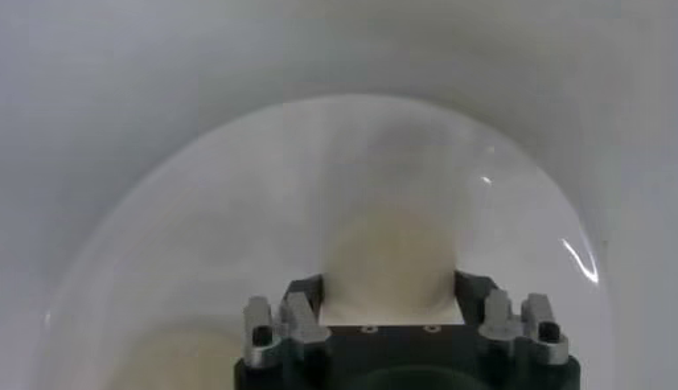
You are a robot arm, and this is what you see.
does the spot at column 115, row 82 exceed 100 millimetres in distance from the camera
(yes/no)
yes
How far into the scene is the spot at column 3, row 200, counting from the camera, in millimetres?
217 millimetres
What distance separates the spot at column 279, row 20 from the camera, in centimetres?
23.1 centimetres
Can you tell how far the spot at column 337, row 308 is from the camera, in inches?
9.5 inches
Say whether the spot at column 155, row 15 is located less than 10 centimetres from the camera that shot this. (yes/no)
no
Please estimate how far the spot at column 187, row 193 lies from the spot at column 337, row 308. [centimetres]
9.9 centimetres
